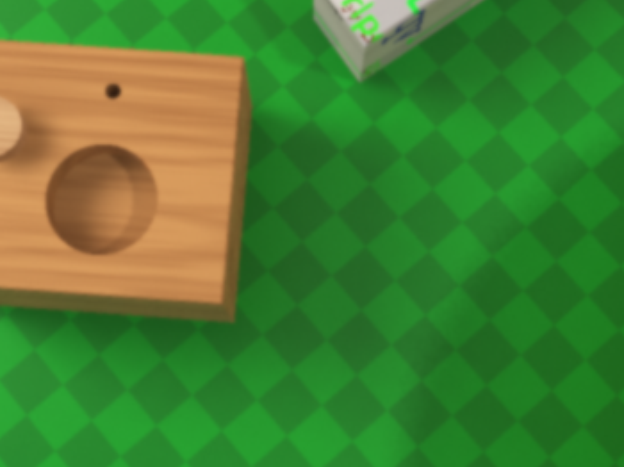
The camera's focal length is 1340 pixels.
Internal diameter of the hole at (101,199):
1.1 inches
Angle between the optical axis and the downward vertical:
9 deg
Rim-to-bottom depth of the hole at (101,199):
0.5 inches
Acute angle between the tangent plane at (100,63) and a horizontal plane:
0 deg
